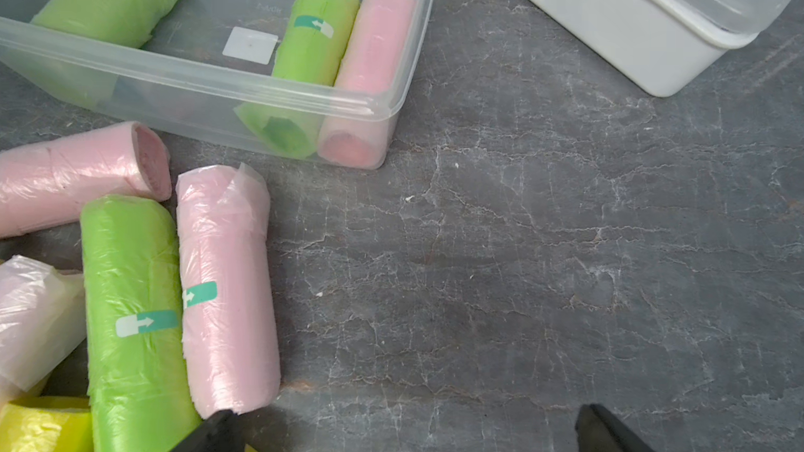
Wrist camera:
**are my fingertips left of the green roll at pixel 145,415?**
no

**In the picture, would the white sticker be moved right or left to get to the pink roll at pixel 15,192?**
left

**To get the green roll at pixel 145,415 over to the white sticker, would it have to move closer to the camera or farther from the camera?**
farther

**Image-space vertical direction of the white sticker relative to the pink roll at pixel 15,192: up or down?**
up

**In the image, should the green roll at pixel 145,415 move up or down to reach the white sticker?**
up

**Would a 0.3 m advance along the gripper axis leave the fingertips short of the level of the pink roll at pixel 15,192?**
no

